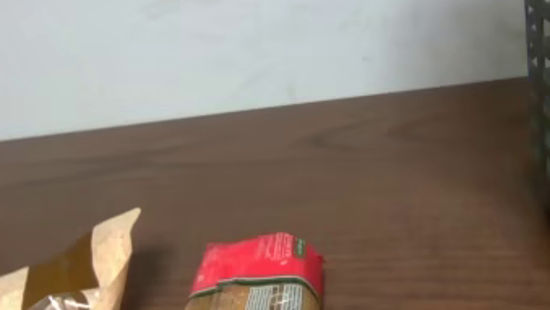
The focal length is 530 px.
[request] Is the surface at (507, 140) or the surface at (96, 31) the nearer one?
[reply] The closer one is the surface at (507, 140).
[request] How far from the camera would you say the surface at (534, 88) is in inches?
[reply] That's 13.6 inches.
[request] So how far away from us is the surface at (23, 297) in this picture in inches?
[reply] It's about 14.8 inches away.
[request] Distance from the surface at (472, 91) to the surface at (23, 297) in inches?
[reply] It's about 19.1 inches.
